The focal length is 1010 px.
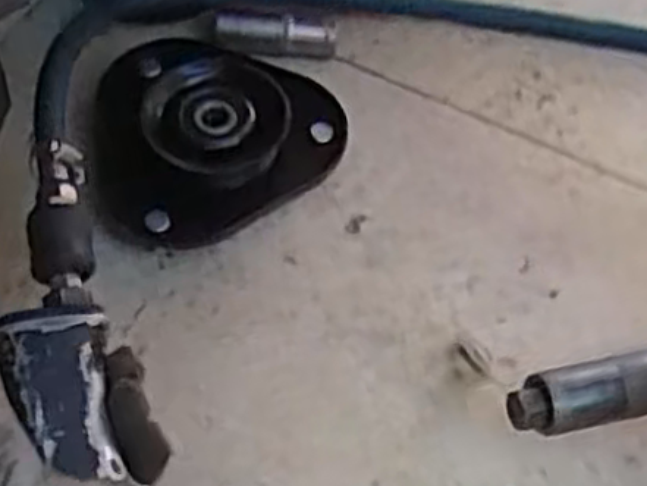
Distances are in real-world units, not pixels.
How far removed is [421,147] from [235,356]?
0.185 m

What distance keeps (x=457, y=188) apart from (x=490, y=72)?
100mm

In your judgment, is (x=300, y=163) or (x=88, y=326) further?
(x=300, y=163)

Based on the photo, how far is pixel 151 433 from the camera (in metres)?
0.457

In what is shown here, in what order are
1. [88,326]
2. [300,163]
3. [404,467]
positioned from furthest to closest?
[300,163], [404,467], [88,326]

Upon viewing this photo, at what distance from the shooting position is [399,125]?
651mm

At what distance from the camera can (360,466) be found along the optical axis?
51.8 cm

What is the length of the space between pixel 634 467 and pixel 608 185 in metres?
0.183

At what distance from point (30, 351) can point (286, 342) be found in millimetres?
158

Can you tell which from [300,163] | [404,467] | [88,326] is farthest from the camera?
[300,163]

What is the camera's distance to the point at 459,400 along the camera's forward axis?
21.57 inches

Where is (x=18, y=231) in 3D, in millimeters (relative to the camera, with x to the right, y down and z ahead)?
(-178, -7, 581)

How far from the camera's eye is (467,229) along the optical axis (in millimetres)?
607

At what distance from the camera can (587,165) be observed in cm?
64.3

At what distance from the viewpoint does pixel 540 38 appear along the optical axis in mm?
700

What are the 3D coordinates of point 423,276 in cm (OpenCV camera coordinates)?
(5.7, 2.0, 59.3)

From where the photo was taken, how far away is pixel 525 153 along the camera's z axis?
64.4 centimetres

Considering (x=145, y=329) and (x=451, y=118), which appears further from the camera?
(x=451, y=118)

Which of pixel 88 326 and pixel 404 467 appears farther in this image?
pixel 404 467

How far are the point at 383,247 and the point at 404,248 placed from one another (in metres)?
0.012

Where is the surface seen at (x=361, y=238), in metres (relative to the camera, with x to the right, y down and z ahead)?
(0.022, -0.002, 0.604)

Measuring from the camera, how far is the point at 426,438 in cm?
52.7

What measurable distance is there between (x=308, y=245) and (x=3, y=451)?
244mm
